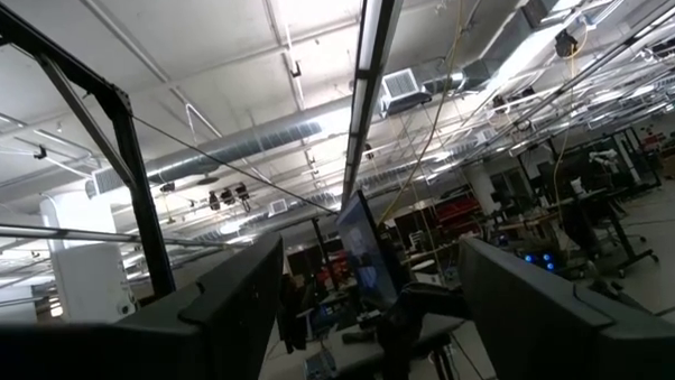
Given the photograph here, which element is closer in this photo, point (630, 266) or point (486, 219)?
point (630, 266)

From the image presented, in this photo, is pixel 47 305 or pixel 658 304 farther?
pixel 47 305

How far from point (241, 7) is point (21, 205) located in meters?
3.07

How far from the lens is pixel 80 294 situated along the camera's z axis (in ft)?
11.63

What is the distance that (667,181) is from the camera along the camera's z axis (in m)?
5.37

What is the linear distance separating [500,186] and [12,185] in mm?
5872

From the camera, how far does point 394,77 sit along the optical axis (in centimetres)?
366.4

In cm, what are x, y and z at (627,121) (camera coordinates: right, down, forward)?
(434.6, -102.4, 539.4)

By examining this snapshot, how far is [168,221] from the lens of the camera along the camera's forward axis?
497.7 centimetres

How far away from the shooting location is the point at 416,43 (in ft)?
11.59

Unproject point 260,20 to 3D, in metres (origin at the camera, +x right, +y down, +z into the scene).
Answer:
(-0.569, -1.255, 2.693)

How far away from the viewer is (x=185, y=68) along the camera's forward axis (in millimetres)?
2917

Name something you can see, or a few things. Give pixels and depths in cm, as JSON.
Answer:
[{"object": "ceiling", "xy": [305, 85], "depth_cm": 365.2}]

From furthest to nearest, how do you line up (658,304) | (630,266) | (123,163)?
(630,266) > (658,304) > (123,163)

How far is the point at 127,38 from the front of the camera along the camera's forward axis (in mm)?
2451

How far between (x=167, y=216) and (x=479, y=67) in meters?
4.33

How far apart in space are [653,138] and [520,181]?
6.584 feet

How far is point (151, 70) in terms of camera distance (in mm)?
2788
